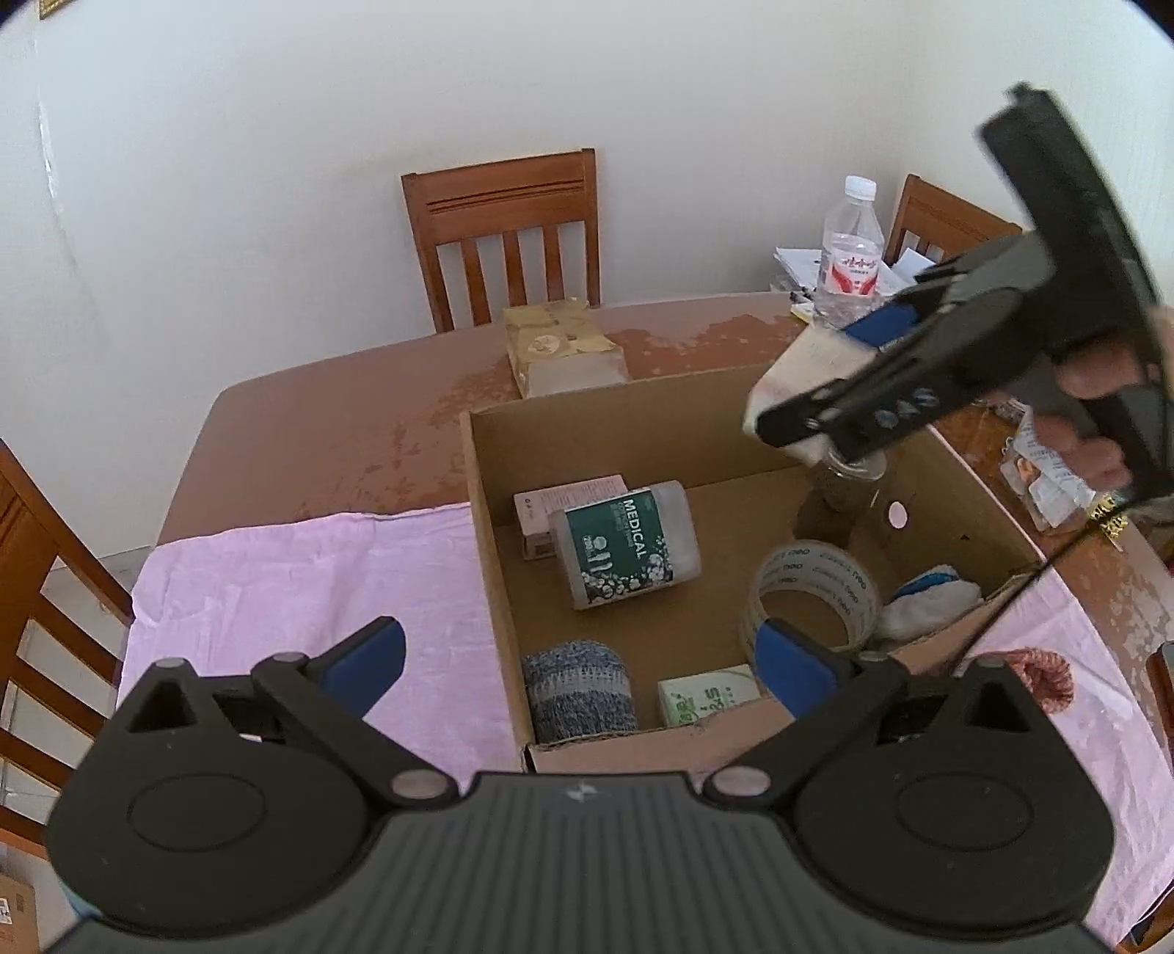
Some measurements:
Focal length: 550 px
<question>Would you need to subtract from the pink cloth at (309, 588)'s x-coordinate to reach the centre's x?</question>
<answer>No</answer>
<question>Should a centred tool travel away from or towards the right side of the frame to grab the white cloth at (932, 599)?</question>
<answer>Towards</answer>
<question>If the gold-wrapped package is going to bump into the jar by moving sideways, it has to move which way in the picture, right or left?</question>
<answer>Right</answer>
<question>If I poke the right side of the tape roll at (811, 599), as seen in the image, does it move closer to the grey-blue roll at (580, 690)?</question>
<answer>Yes</answer>
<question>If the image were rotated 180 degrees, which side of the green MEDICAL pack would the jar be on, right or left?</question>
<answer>Left</answer>
